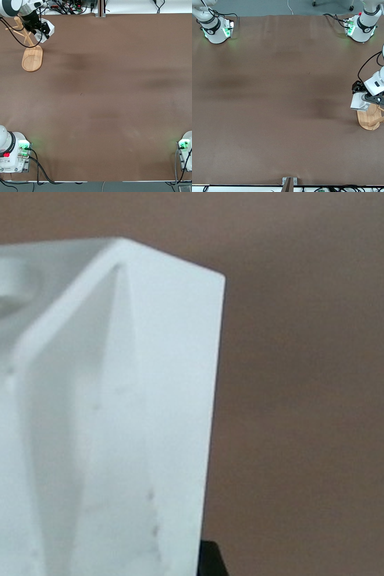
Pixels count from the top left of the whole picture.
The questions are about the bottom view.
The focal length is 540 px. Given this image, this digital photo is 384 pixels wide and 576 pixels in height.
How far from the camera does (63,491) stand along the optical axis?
9.9 centimetres

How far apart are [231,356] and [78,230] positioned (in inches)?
5.90

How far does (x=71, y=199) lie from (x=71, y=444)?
0.312 meters

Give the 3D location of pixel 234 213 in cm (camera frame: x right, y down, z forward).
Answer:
(3.0, -12.6, 40.8)

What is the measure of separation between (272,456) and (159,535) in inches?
13.09

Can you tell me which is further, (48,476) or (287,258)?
(287,258)

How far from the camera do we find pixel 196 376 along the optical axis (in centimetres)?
13.0

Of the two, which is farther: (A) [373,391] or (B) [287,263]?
(A) [373,391]

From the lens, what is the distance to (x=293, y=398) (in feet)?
1.467

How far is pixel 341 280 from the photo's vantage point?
1.451ft

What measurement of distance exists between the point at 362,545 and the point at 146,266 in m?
0.440

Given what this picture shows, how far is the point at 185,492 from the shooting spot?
0.131 metres

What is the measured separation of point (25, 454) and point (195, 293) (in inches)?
2.38

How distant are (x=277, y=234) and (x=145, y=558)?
34.2 cm

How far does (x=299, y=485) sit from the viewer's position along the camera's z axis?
1.515 ft

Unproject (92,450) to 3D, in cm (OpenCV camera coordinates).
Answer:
(-2.0, 1.3, 10.8)

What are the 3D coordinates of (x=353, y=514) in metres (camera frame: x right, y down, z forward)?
(0.134, 0.109, 0.482)

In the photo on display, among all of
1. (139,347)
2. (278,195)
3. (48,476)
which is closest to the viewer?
(48,476)

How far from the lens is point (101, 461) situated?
0.110m

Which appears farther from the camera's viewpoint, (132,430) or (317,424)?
(317,424)

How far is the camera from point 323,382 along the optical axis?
45.2 cm

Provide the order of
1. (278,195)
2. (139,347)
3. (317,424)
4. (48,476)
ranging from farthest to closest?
(317,424) → (278,195) → (139,347) → (48,476)

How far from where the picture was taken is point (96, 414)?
107 mm
